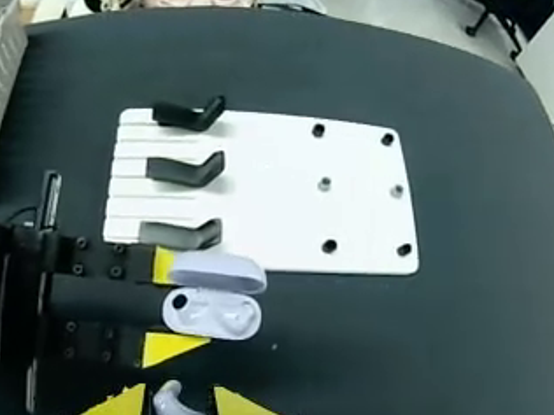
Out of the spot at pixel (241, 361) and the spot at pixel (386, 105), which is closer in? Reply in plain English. Looks like the spot at pixel (241, 361).
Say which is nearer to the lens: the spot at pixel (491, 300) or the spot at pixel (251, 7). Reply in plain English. The spot at pixel (491, 300), it seems.
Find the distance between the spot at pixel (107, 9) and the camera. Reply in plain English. 66.3 centimeters or so.
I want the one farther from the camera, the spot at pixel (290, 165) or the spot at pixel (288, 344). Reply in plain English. The more distant is the spot at pixel (290, 165).
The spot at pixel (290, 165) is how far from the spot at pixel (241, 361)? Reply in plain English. Roughly 18.6 centimeters.
